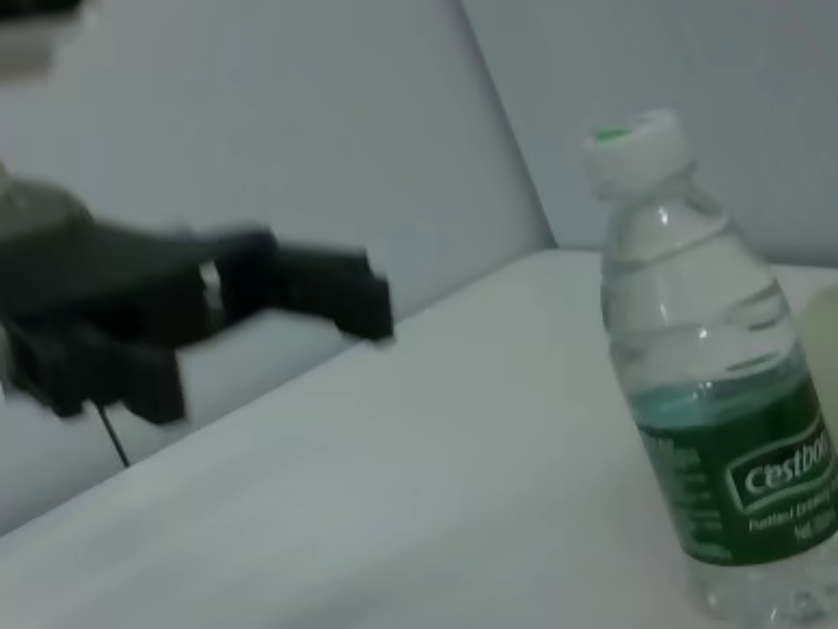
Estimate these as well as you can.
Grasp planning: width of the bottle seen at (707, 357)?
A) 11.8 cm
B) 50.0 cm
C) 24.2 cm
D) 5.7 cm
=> D
